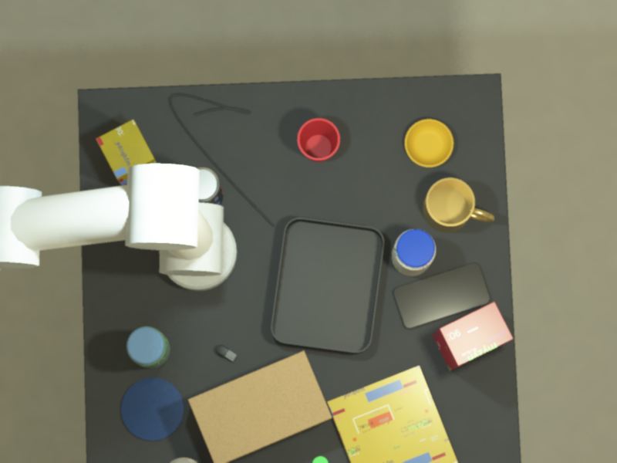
Which one's nearer, point 35,347 or the cup at 318,140?
A: the cup at 318,140
B: point 35,347
-> A
Can you estimate how far the jar at 148,347 is from the tray at 327,285?
A: 1.02 meters
B: 0.17 meters
C: 0.31 meters
D: 0.56 meters
-> C
Estimate the real-world distance between the coaster at 152,409 and the cup at 318,140.
A: 0.50 meters
B: 0.85 meters
C: 0.29 meters
D: 1.45 meters
-> A
Estimate the distance between the camera and the tray at 327,285.
A: 4.84 meters
B: 2.86 meters
-> B
Checking: how far is the coaster at 152,409 from my camera right now?
A: 1.45 meters
B: 2.84 meters
C: 5.55 meters
-> B
